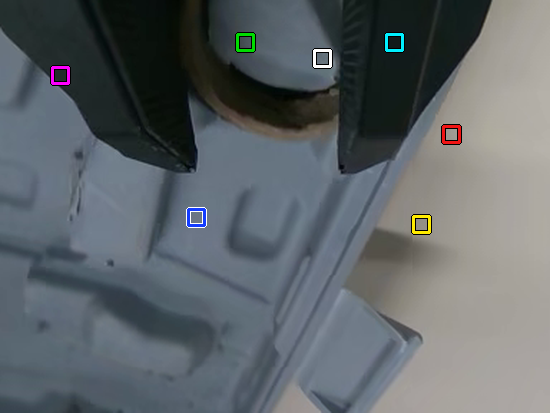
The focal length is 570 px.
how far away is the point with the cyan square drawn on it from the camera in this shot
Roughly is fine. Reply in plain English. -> The camera is 63mm from the point with the cyan square drawn on it.
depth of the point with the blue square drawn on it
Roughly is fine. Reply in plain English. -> Its depth is about 127mm.
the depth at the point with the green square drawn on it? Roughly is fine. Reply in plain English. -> 97mm, roughly.
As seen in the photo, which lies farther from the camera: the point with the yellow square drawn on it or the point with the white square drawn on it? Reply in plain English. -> That would be the point with the yellow square drawn on it.
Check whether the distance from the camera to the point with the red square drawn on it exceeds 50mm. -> yes
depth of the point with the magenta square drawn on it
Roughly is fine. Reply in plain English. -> About 69mm from the camera.
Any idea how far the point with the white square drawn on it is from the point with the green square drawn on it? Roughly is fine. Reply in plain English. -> Just about 14mm.
